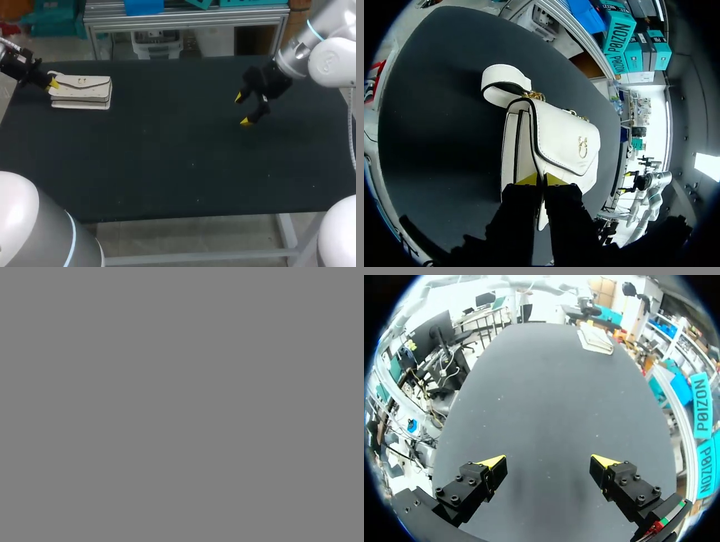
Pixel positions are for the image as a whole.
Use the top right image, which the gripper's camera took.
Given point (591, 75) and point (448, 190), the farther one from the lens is point (591, 75).
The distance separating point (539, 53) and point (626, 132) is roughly 526.3 cm.
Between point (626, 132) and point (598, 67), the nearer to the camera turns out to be point (598, 67).
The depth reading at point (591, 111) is 33.1 cm.
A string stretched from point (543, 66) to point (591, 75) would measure 109.0 cm.
